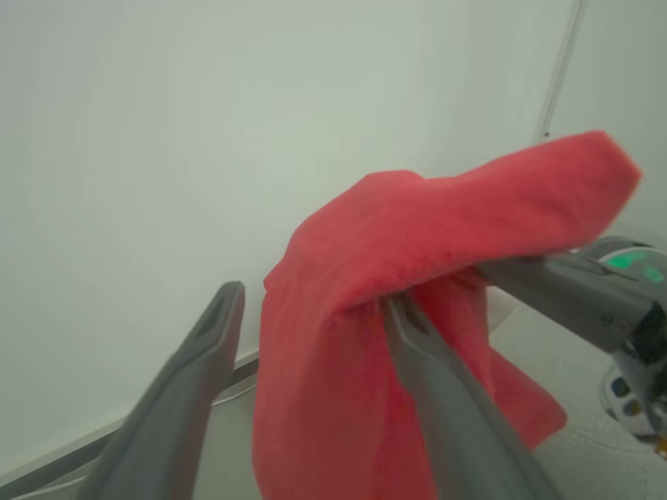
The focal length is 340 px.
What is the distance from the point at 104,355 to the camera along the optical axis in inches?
21.14

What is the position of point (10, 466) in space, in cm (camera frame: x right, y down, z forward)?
(-51.2, 34.3, 47.2)

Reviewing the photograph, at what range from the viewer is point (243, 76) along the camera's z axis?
549mm

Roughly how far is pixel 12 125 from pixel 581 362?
741 mm

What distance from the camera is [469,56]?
3.071 ft

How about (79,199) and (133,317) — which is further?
(133,317)

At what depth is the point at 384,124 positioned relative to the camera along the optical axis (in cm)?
84.0

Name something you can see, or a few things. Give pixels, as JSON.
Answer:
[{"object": "cloth", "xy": [401, 264]}]

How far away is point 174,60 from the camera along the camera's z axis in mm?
468

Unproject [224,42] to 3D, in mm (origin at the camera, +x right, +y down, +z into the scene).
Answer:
(-163, -314, 510)

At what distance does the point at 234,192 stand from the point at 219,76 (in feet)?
0.610

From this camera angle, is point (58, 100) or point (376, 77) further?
point (376, 77)

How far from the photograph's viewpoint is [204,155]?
54.8 cm

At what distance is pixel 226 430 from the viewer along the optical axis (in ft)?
2.204

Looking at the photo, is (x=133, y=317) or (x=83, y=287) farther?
(x=133, y=317)

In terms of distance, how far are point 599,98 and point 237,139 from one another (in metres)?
0.958

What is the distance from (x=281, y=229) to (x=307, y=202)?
84 mm

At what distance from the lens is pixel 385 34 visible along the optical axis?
72.7 cm
